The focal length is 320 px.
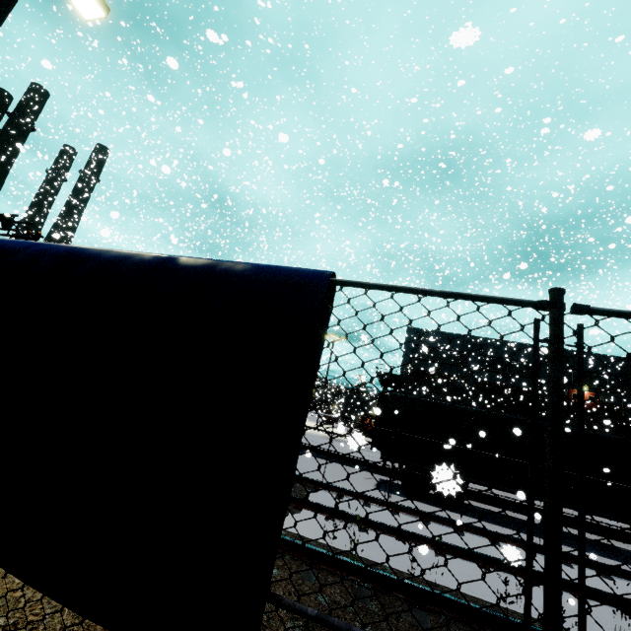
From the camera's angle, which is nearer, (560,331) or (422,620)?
(560,331)

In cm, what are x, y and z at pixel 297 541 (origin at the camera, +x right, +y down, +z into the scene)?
(-28, 347, 484)

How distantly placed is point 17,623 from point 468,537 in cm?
842

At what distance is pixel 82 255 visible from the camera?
7.55 feet

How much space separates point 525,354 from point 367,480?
34.7 m

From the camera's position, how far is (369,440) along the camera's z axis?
101ft

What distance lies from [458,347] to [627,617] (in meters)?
38.5

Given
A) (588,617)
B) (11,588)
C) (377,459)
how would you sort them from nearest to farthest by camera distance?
(11,588)
(588,617)
(377,459)

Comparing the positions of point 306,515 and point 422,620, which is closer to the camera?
point 422,620

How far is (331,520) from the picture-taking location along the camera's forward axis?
261 inches

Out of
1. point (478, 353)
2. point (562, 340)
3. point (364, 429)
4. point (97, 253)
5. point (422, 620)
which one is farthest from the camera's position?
point (478, 353)

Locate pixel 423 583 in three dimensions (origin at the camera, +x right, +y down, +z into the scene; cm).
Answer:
(173, 430, 507)

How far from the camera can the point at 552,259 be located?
13.8 meters

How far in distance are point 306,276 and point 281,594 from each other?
165 inches

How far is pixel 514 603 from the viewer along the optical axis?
5098 millimetres

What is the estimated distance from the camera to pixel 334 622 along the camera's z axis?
4.46 ft

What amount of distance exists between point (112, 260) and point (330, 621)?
7.93 feet

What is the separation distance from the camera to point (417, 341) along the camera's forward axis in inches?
1681

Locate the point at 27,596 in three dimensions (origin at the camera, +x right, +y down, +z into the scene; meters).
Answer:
(-2.74, 2.67, 2.99)

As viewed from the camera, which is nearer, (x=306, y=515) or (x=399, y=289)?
(x=399, y=289)

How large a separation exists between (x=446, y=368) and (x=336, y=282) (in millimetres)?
42999

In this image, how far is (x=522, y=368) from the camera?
38906mm

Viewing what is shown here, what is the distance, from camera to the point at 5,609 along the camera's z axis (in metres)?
2.83
